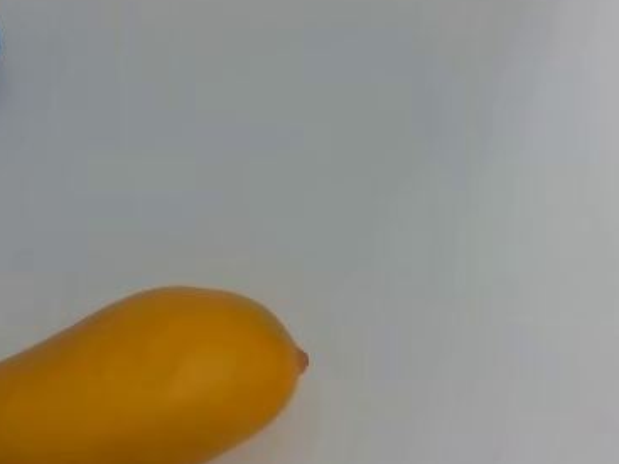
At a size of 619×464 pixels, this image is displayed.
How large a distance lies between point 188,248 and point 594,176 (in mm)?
193

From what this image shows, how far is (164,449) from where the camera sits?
0.349 metres

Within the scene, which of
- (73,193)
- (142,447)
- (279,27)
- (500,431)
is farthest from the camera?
(279,27)

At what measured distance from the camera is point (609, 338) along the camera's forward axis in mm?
435

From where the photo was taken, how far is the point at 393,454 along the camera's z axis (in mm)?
397

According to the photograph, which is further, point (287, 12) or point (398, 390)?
point (287, 12)

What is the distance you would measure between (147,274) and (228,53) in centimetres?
13.3

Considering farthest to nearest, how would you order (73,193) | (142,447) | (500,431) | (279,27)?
(279,27)
(73,193)
(500,431)
(142,447)

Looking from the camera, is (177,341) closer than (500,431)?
Yes

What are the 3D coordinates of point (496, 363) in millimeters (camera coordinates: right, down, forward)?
(76, 54, 423)

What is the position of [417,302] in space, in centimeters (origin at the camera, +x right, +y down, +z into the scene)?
(4.6, 3.0, 43.6)

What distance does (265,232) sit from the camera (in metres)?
0.449

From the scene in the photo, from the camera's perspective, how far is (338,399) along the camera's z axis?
1.339 feet

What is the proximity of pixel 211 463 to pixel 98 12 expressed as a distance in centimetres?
24.5

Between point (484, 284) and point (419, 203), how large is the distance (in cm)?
4.9

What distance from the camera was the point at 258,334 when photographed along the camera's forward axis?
1.220 ft

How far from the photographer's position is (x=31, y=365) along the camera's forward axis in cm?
35.7

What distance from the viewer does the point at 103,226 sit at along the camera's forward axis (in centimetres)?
44.3

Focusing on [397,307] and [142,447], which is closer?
[142,447]

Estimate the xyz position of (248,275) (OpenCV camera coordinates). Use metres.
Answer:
(-0.026, 0.019, 0.436)

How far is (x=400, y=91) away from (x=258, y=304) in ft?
0.519

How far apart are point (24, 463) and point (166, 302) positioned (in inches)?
2.81

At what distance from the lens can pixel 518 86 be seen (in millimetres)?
511
